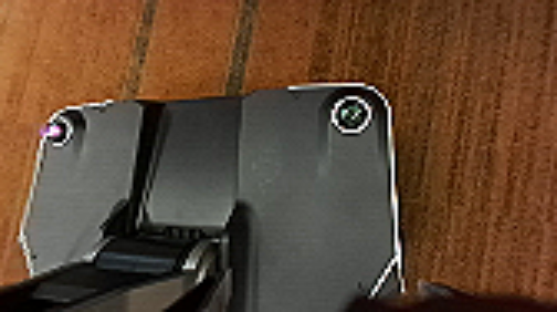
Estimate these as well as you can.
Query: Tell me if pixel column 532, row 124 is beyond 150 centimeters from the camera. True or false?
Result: False
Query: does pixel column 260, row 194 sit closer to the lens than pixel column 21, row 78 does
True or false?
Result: True
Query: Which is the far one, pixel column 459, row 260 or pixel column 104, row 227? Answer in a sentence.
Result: The farther one is pixel column 459, row 260.
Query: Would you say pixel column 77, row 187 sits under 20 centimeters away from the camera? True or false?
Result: False
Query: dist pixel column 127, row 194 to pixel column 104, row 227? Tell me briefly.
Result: Roughly 6.2 centimeters.
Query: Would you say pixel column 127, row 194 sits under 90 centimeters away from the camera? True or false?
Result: True
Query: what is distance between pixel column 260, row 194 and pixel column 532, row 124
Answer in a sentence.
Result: My estimate is 58.7 centimeters.
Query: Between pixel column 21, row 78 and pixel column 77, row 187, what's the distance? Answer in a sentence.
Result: It comes to 79.9 centimeters.
